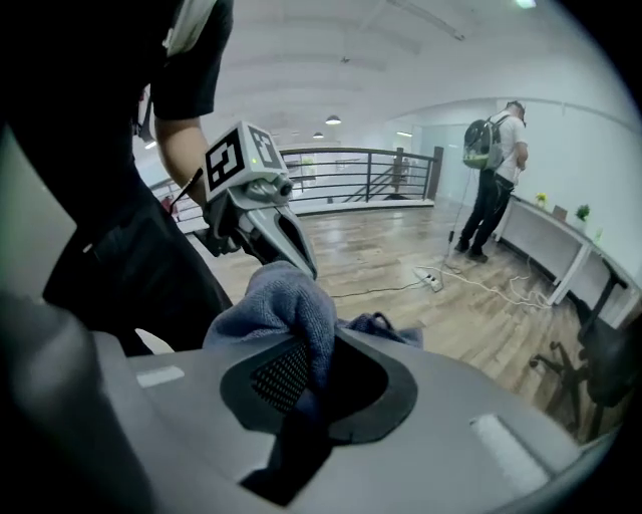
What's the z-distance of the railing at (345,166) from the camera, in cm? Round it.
242

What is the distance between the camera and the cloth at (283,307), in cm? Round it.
9

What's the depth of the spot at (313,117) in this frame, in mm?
2330

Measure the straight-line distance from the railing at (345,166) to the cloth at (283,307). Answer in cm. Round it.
288

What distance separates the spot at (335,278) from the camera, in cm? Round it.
118

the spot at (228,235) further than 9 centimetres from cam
yep

